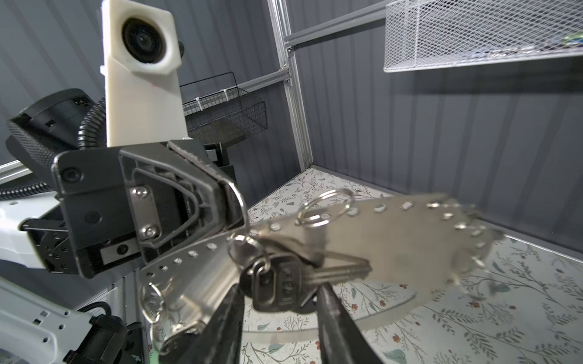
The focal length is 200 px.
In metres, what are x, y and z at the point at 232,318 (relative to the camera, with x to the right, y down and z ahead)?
(-0.017, 0.046, 0.070)

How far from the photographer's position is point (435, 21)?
33.3cm

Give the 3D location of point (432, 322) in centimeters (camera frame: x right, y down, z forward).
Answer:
(26.4, 23.6, 35.4)

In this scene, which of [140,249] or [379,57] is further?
[379,57]

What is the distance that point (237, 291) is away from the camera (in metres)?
0.08

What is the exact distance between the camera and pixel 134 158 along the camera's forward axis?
10.5 cm

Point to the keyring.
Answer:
[279,282]

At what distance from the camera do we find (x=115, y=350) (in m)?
0.35

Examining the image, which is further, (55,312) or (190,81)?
(190,81)

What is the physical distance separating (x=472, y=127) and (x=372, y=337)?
0.46 metres

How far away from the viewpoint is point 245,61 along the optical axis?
0.69 m

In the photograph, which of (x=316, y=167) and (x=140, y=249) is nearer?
(x=140, y=249)

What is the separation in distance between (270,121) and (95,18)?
52.9cm

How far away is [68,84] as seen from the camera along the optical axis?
46.1 cm

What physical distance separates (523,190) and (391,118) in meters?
0.31

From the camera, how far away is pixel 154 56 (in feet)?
0.40

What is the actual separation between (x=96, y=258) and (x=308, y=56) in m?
0.76

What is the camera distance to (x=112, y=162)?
11.3cm
